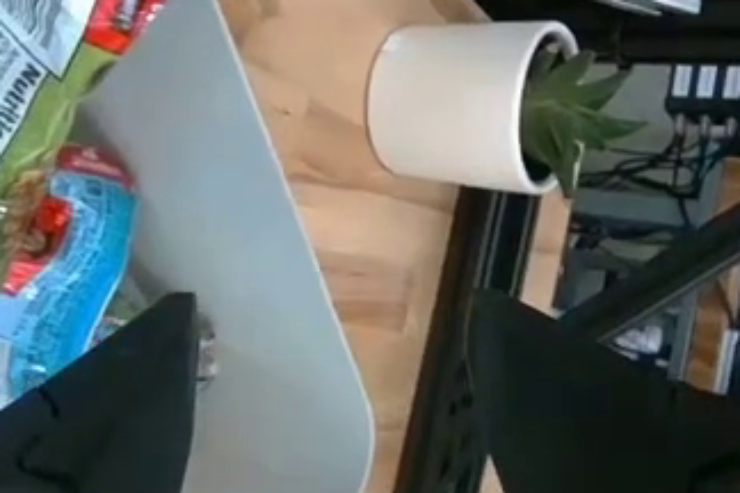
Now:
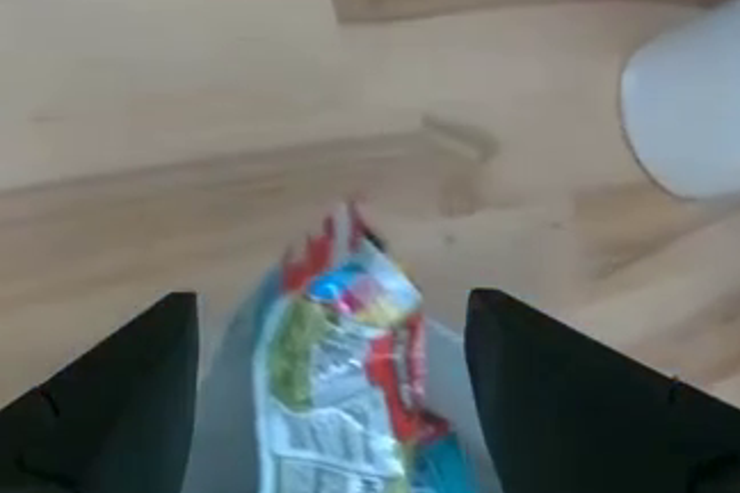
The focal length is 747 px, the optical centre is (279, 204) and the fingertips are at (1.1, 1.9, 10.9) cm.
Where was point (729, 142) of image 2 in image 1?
[443, 127]
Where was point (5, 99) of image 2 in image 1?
out of view
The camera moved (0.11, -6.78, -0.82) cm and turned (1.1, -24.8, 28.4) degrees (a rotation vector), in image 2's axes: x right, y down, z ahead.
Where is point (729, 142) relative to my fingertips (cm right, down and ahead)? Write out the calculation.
Match in image 1: (443, 127)
Lens distortion: small
Without the rotation = (443, 127) rotated by (-1.1, 24.8, -28.4) degrees = (756, -45)
Disparity in y = -45 - 142 = -187 px
Pixels from centre = -45 - 204 = -249 px
Depth = (focal length * move down - pixels from centre * move ahead) / disparity = (747 * (-6.78) - (-249) * (-0.82)) / (-187) = (-5064.66 - 204.18) / (-187) = -5268.84 / (-187) = 28.2 cm
Right of the camera ≈ 17.2 cm
Down from the camera ≈ -2.4 cm
Offset = (right, down, depth) - fingertips = (17.2, -2.4, 28.2) - (1.1, 1.9, 10.9) = (16.1, -4.3, 17.3) cm
Between the fingers? no
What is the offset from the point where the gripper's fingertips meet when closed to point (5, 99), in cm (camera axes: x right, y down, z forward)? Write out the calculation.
Match in image 1: out of view, so can't triangulate
Depth by eye ≈ 21.1 cm
Right of the camera = (x - centre x) * depth / focal length = (5 - 279) * 21.1 / 747 = -7.7 cm
Down from the camera = (y - centre y) * depth / focal length = (99 - 204) * 21.1 / 747 = -3.0 cm
Offset = (right, down, depth) - fingertips = (-7.7, -3.0, 21.1) - (1.1, 1.9, 10.9) = (-8.8, -4.9, 10.2) cm
Between the fingers? no
